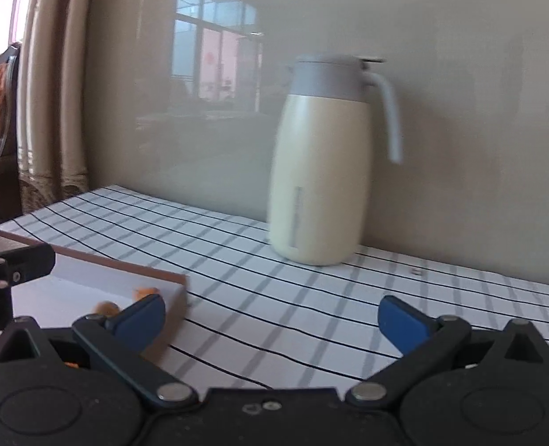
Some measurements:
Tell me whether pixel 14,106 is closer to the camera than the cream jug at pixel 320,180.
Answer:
no
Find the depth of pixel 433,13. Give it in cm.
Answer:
about 36 cm
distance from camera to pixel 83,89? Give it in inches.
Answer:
about 27 in
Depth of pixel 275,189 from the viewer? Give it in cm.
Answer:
about 43 cm
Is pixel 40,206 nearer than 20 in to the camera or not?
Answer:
no
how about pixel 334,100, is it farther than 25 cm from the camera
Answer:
yes
